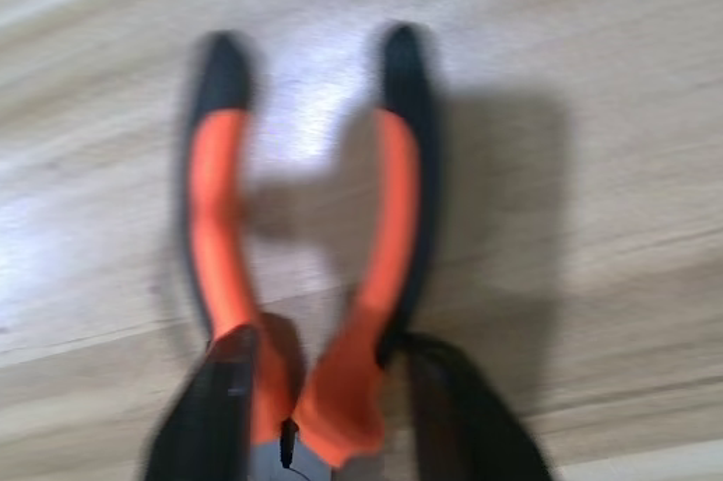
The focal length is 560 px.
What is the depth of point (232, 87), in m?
0.113
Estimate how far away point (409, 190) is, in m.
0.108
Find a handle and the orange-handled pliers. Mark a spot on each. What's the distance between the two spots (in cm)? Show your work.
Handle: at (337, 415), depth ~ 11.4 cm
Orange-handled pliers: at (309, 431), depth ~ 11.7 cm
Difference in the image plane ~ 0.7 cm
Depth difference = 11.7 - 11.4 = 0.3 cm
Straight-line distance = sqrt(difference in the image plane**2 + depth difference**2) = sqrt(0.7**2 + 0.3**2) = 0.8 cm
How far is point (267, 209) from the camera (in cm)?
12.6
